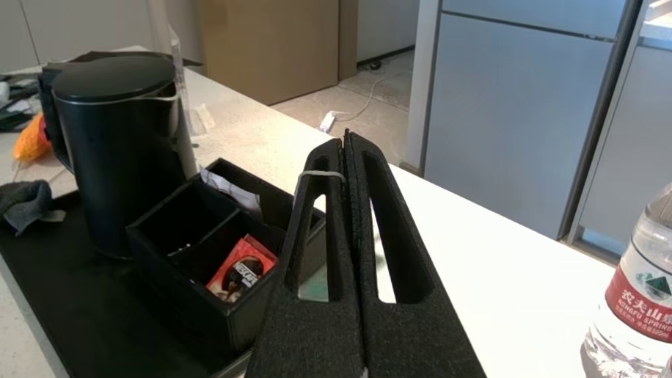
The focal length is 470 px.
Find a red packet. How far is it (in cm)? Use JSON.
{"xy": [249, 261], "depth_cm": 42.2}
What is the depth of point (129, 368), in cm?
38.7
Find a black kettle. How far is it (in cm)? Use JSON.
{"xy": [109, 97], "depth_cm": 42.3}
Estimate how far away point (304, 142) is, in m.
0.728
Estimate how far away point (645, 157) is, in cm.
132.0
